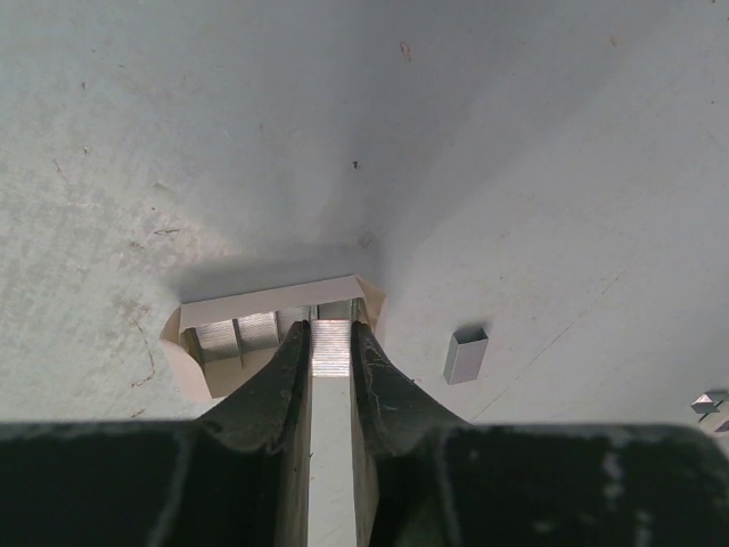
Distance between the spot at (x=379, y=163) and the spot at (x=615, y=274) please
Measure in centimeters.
11.6 centimeters.
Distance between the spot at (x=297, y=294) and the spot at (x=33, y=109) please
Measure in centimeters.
7.9 centimeters.
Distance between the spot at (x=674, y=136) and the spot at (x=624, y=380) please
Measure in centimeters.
14.9 centimeters.
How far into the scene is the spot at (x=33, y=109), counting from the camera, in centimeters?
9.6 centimeters.
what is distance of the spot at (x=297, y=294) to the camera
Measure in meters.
0.145 meters.
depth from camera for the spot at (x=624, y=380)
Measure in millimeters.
259 millimeters.
